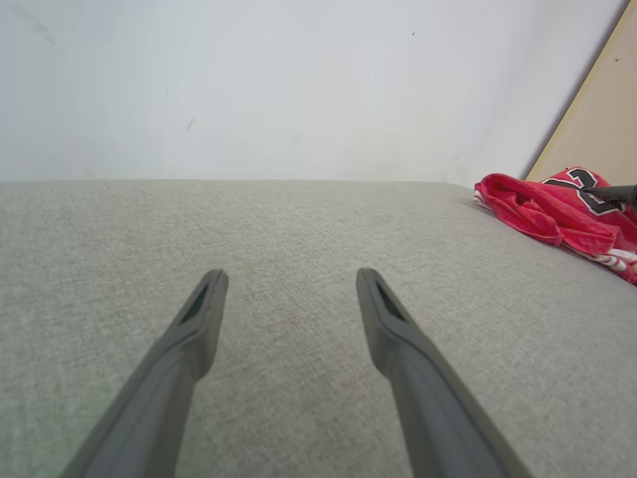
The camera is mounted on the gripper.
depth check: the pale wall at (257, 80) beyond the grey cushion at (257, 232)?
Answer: Yes.
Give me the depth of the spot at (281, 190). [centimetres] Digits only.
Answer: 28
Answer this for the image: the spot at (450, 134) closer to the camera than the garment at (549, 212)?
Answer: No.
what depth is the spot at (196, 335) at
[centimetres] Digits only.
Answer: 7
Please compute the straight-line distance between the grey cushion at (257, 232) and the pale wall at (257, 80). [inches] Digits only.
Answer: 14
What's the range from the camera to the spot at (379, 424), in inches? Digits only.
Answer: 4
